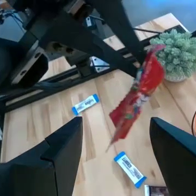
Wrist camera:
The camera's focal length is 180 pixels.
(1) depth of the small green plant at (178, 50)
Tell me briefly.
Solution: From the viewpoint of this photo, the small green plant at (178, 50) is 44.9 cm away.
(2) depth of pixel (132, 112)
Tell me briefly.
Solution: From the viewpoint of this photo, pixel (132, 112) is 10.6 cm away.
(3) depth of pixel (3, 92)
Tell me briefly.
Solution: From the viewpoint of this photo, pixel (3, 92) is 14.6 cm away.
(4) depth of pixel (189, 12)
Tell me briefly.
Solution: From the viewpoint of this photo, pixel (189, 12) is 197.1 cm away.
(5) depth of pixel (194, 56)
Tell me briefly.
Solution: From the viewpoint of this photo, pixel (194, 56) is 45.5 cm away.
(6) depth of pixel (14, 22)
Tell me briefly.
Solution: From the viewpoint of this photo, pixel (14, 22) is 265.0 cm away.
